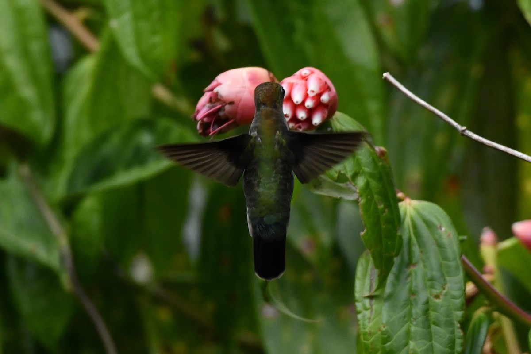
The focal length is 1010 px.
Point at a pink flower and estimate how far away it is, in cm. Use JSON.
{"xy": [230, 100], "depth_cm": 52.2}
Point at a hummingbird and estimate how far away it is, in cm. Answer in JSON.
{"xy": [267, 170], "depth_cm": 54.1}
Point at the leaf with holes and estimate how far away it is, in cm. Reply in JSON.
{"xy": [369, 196], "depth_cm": 49.9}
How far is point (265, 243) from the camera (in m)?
0.537
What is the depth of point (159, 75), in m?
0.677
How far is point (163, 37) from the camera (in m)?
0.669
